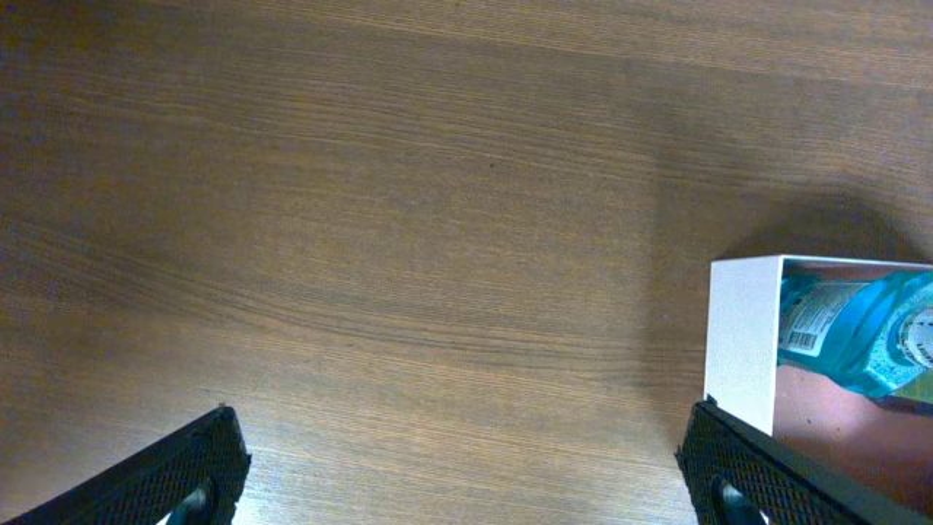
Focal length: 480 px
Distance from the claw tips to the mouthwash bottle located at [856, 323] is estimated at 288 millimetres.
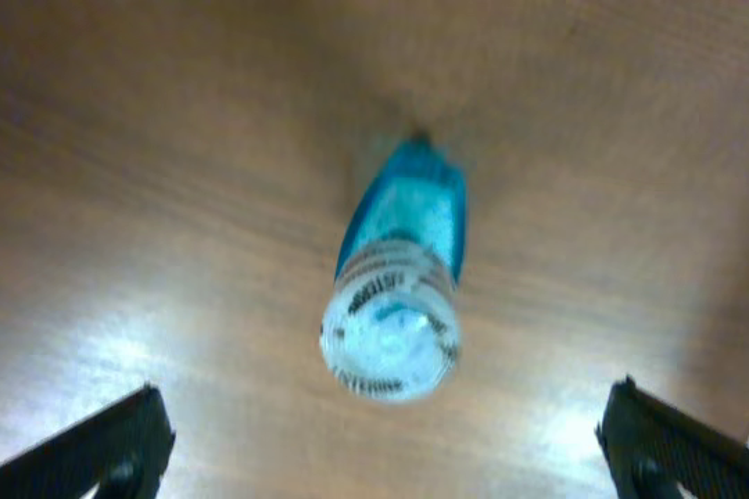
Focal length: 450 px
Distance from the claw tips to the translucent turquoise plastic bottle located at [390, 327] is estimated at 17 millimetres.
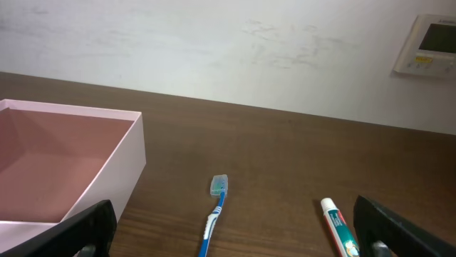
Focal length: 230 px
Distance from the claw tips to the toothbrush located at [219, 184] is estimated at 245 millimetres.
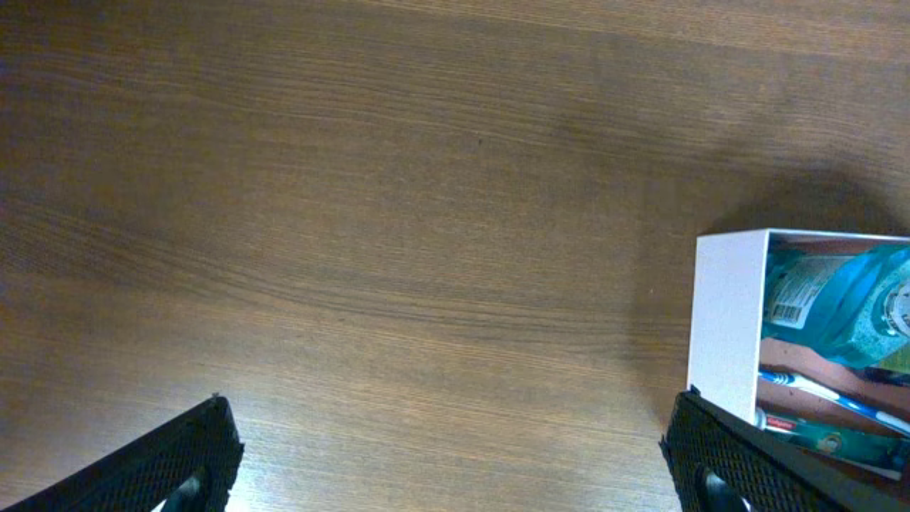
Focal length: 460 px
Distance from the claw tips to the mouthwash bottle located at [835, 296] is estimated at 288 millimetres.
